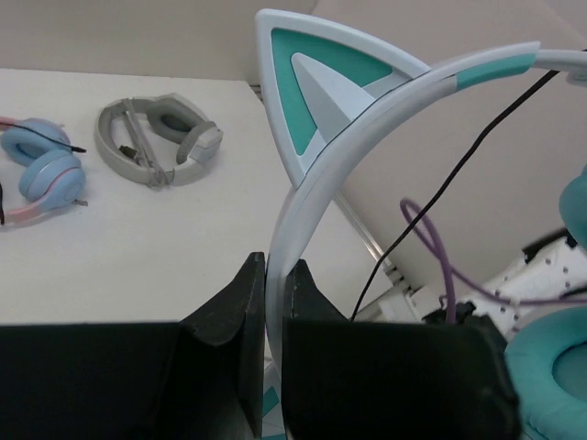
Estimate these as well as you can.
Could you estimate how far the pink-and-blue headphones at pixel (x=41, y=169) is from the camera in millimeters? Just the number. 490
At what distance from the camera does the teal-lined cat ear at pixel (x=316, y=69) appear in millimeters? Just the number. 107
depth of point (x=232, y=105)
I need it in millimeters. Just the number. 925
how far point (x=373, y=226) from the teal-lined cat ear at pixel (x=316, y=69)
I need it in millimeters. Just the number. 878
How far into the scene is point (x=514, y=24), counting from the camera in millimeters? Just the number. 645
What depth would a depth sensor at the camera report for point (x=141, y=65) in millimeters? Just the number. 791
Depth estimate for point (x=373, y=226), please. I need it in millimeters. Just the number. 959
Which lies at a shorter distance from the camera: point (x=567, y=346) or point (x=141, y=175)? point (x=567, y=346)
